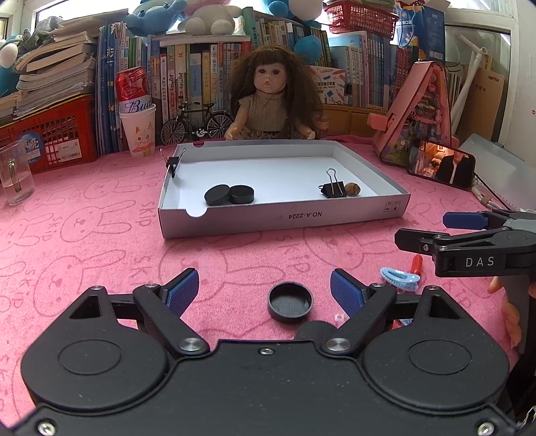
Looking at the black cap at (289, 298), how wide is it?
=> Approximately 3.5 cm
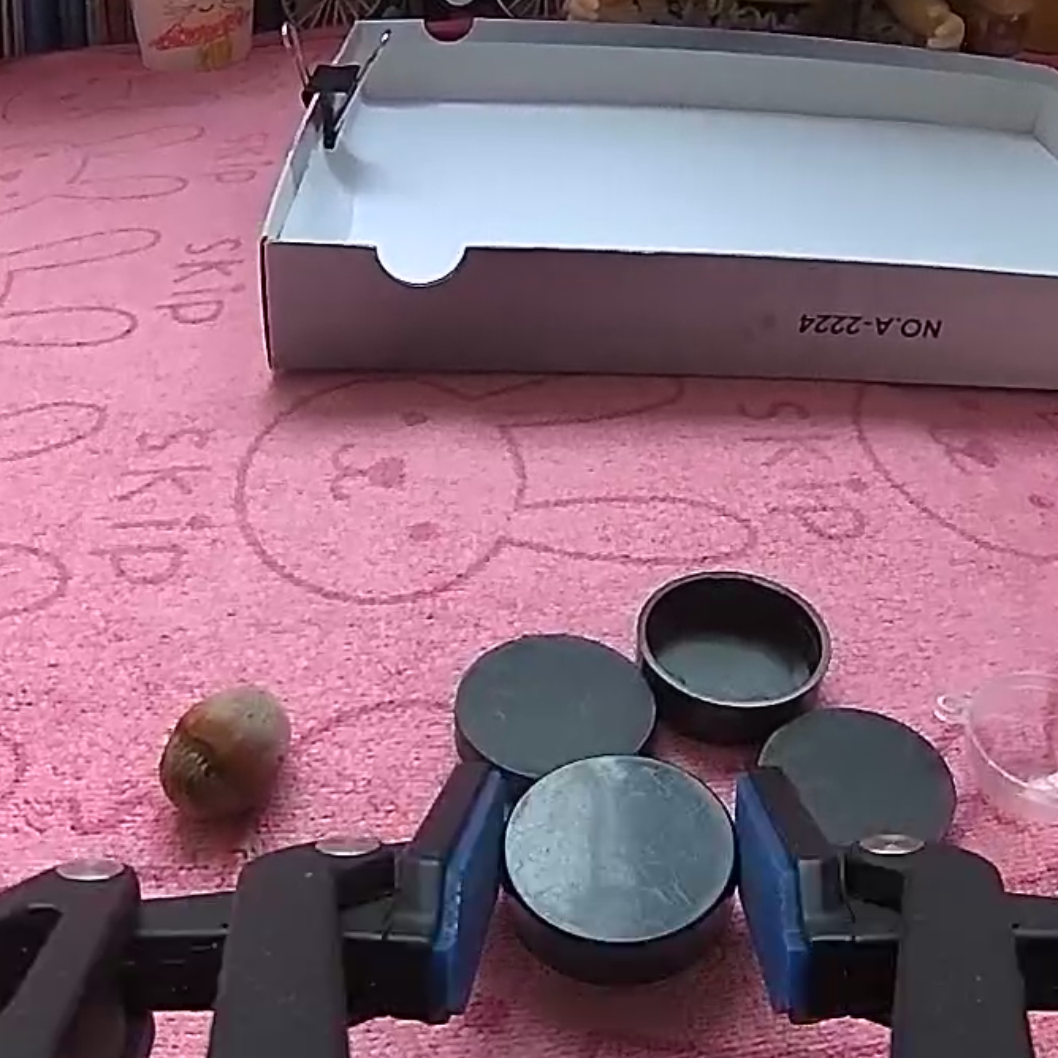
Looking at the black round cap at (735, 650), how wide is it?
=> Approximately 3.4 cm
